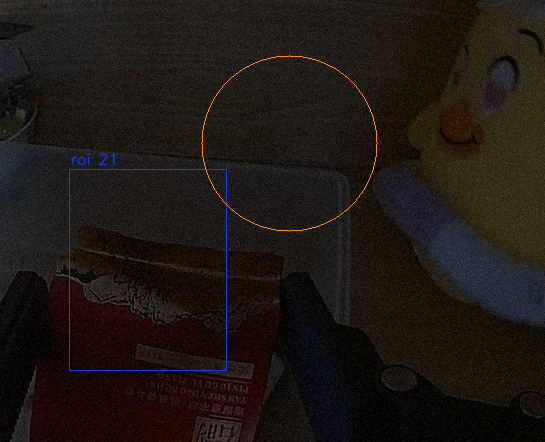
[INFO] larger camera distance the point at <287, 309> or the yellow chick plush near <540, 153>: The yellow chick plush near <540, 153>.
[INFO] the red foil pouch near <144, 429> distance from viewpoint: 3.8 inches.
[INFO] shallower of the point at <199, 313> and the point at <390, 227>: The point at <199, 313>.
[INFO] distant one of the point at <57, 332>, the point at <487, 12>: The point at <487, 12>.
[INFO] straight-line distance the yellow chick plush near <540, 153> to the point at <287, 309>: 6.1 inches.
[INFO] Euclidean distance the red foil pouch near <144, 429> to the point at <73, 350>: 0.9 inches.
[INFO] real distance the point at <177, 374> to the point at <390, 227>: 9.9 inches.
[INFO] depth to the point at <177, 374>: 3.9 inches.
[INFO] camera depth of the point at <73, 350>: 3.9 inches.
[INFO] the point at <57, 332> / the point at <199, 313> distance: 1.3 inches.
